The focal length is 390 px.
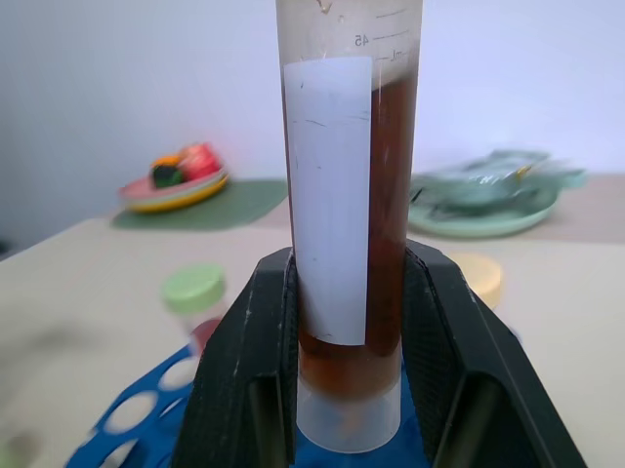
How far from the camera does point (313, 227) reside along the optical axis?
8.0 cm

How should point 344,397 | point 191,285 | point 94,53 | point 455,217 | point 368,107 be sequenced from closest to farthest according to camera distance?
point 368,107 → point 344,397 → point 191,285 → point 455,217 → point 94,53

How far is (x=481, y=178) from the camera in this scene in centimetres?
41.3

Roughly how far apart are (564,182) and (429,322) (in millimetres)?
372

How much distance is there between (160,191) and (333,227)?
2.099 ft

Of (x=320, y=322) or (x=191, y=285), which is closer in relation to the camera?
(x=320, y=322)

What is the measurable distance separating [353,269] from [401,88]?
37 mm

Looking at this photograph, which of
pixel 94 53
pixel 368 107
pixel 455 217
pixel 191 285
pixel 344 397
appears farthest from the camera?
pixel 94 53

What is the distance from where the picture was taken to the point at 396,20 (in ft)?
0.22

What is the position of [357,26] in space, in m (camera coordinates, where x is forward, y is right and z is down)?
(0.066, 0.009, -0.036)

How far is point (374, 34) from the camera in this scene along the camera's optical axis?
0.07m

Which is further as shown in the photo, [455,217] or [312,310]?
[455,217]

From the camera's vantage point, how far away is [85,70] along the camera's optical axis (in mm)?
809

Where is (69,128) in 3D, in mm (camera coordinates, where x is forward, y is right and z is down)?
(900, -563, -249)

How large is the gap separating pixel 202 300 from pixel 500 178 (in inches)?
13.69

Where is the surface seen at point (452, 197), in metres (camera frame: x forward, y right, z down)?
(0.443, 0.167, -0.041)

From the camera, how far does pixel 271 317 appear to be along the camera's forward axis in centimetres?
6.7

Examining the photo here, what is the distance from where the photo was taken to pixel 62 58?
0.82 meters

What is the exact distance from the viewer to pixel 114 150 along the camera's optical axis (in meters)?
0.88

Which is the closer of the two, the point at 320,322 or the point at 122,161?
the point at 320,322

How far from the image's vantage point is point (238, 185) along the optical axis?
0.77 metres

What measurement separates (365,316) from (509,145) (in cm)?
55.0

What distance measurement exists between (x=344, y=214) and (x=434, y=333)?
0.03 meters
